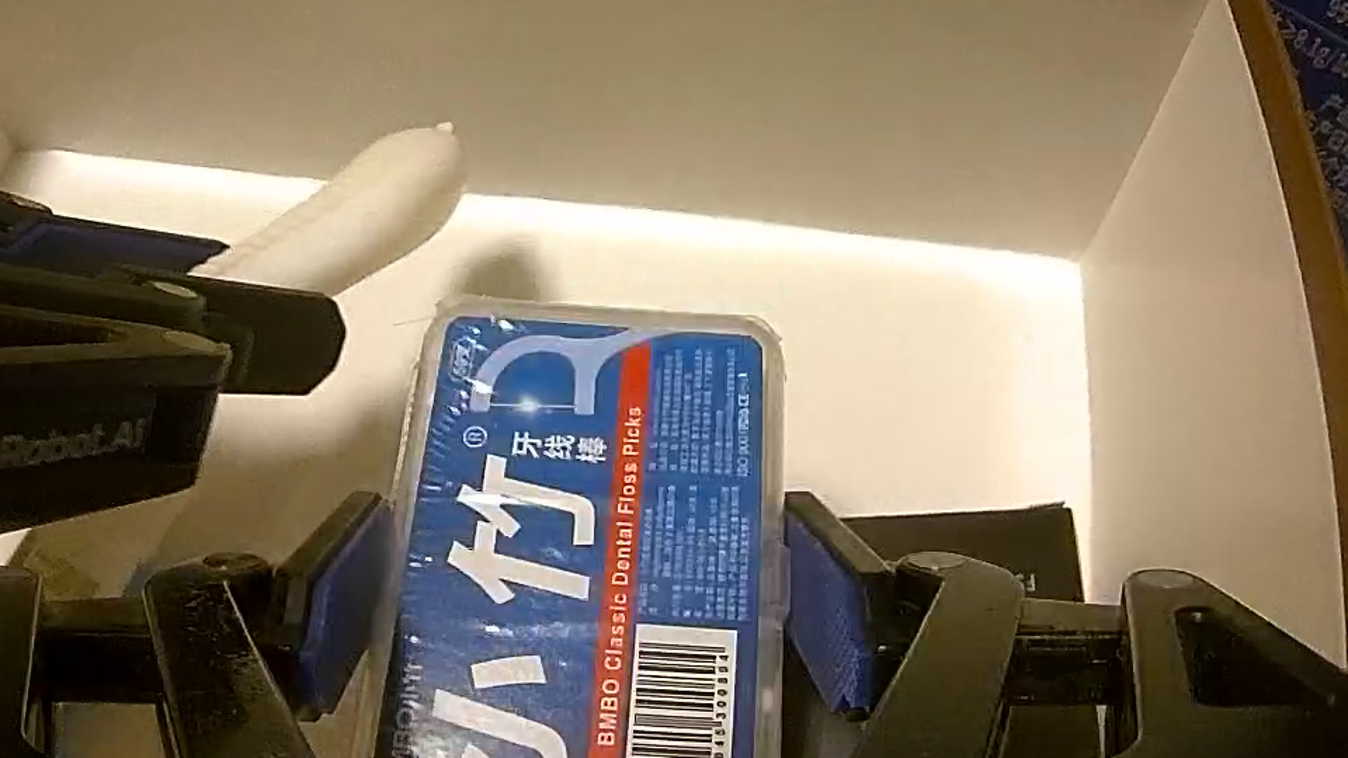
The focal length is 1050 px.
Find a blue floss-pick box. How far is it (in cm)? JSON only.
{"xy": [598, 542], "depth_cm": 11.9}
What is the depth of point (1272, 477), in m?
0.137
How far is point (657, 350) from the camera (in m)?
0.133
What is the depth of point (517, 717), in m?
0.107
